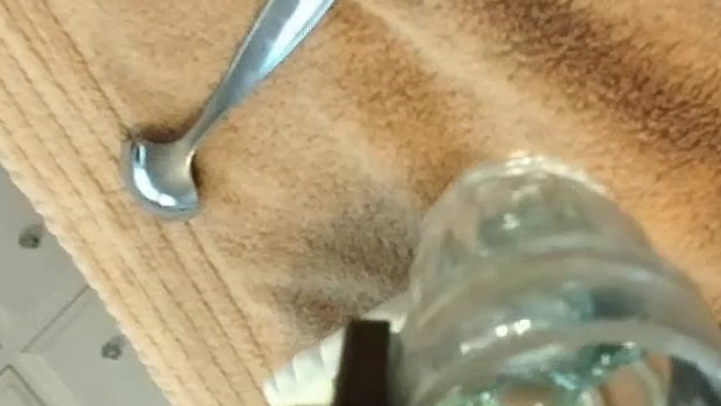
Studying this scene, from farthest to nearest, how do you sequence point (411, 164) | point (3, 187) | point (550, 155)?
point (3, 187)
point (411, 164)
point (550, 155)

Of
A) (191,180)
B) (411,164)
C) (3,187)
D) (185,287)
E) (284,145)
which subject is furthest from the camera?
(3,187)

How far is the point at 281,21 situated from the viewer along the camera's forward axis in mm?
335

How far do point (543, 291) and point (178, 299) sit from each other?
1.149 feet

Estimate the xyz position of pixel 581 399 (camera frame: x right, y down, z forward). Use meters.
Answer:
(0.036, 0.032, 0.163)

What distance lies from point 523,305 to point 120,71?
28.0 centimetres

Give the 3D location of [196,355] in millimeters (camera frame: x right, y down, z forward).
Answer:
(-82, 77, 507)

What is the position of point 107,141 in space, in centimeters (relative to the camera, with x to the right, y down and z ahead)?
(-10.6, -2.6, 43.0)

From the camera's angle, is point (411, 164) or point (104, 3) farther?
point (104, 3)

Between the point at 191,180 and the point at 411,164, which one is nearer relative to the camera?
the point at 411,164

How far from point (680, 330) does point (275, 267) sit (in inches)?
11.18

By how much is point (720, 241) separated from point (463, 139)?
84 mm

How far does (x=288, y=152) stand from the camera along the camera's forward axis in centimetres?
37.4

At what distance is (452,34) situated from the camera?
30.0 cm

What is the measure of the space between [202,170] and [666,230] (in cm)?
18.6

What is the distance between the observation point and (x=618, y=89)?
0.28 metres

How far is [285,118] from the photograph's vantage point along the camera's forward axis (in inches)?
14.36

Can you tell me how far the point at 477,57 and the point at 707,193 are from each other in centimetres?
7.6

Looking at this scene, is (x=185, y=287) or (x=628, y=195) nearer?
(x=628, y=195)

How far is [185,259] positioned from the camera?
45.8cm

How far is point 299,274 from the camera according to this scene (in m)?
0.41

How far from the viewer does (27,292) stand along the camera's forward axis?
176.8cm

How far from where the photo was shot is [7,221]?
176.5 centimetres
